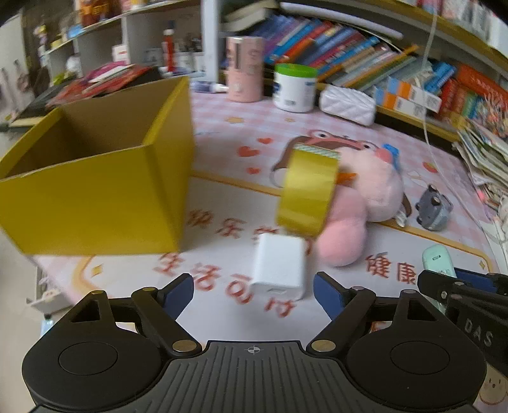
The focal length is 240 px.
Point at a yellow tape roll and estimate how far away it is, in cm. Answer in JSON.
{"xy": [306, 191], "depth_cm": 19.6}
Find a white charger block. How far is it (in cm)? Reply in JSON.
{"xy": [279, 267], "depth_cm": 19.2}
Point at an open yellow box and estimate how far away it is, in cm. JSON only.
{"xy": [95, 178], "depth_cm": 14.3}
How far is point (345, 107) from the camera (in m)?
0.449
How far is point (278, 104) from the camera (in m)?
0.485
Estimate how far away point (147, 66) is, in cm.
60.8
